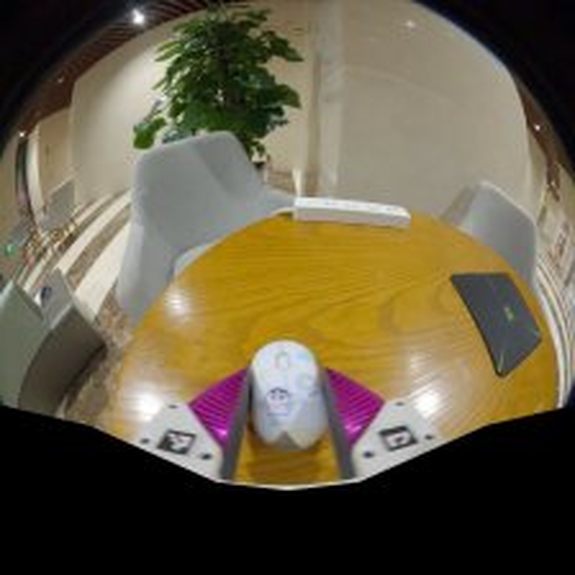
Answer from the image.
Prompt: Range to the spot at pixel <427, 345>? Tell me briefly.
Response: 21.9 centimetres.

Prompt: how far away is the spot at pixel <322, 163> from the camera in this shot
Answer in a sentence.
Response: That's 103.0 centimetres.

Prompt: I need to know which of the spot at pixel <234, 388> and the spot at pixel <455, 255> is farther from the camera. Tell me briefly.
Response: the spot at pixel <455, 255>

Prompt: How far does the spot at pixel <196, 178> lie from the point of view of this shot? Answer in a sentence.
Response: The spot at pixel <196, 178> sits about 78.7 centimetres away.

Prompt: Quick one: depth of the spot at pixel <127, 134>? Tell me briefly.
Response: 219.8 centimetres or so.

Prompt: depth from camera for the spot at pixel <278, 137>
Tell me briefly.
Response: Maybe 265.4 centimetres.

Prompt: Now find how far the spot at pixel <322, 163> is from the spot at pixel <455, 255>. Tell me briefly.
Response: Close to 90.6 centimetres.

